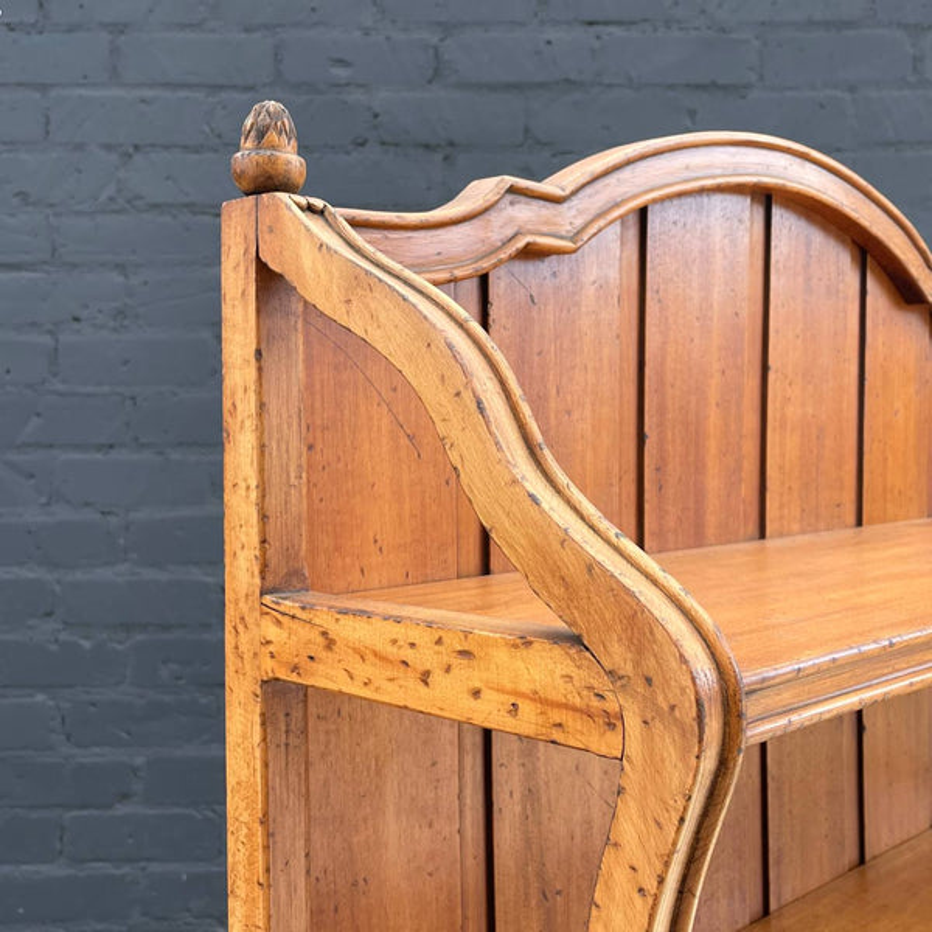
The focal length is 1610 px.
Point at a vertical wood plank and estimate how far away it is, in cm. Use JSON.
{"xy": [712, 449], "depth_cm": 144.0}
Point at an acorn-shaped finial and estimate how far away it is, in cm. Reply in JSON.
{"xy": [267, 153], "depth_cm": 109.0}
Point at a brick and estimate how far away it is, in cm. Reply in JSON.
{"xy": [782, 115], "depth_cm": 177.4}
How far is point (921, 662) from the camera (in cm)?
103.3
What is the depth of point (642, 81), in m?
1.74
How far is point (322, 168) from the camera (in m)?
1.68
